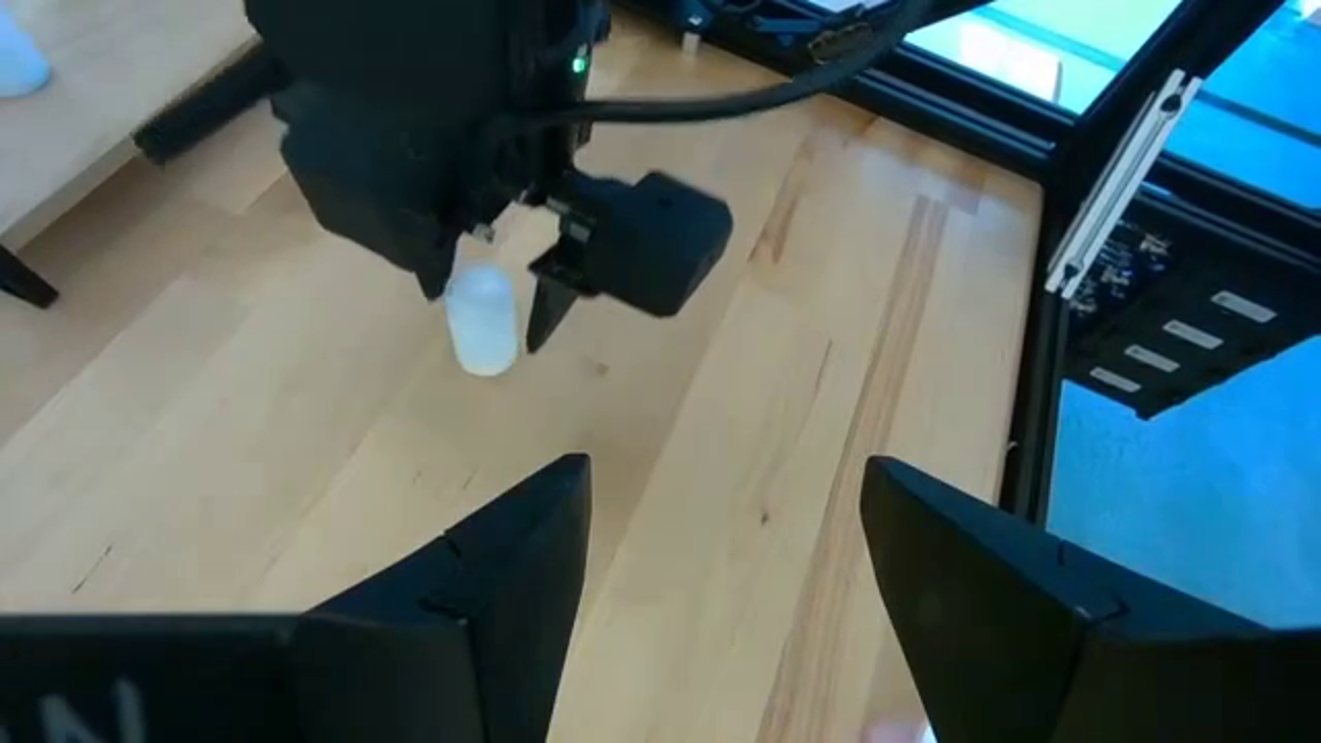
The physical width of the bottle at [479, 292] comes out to 1.3 in.
